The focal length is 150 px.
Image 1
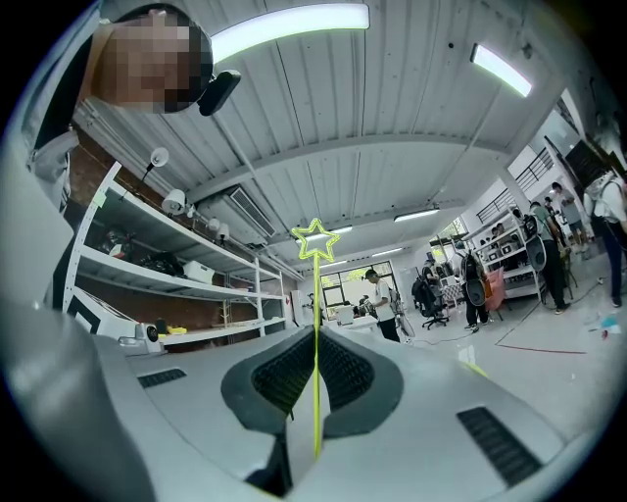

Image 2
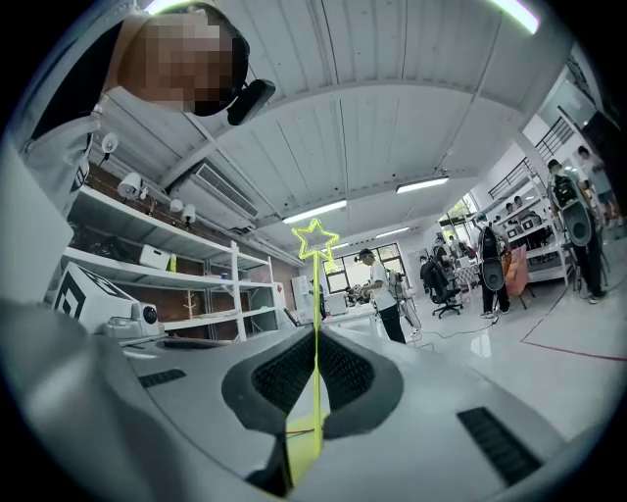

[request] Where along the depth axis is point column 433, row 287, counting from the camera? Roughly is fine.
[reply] 8 feet
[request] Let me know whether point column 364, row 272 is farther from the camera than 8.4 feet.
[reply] yep
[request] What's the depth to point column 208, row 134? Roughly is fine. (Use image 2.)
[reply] 3 feet
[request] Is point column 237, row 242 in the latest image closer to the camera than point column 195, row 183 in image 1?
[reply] nope
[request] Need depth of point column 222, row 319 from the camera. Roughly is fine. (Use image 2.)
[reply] 5 feet
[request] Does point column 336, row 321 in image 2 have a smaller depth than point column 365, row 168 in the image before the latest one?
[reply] yep
